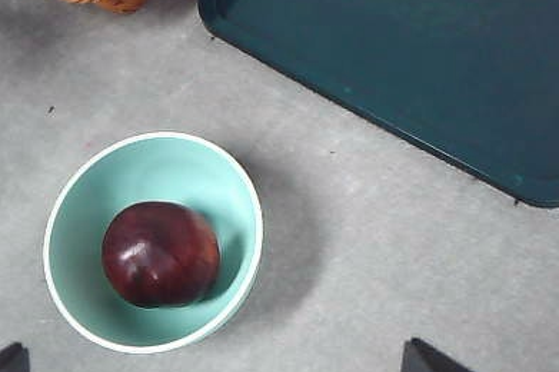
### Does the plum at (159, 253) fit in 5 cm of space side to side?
no

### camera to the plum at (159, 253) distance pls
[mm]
327 mm

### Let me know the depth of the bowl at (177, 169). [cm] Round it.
38 cm

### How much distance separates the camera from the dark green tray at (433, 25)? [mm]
391 mm

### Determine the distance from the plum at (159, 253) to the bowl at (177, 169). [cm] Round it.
7 cm

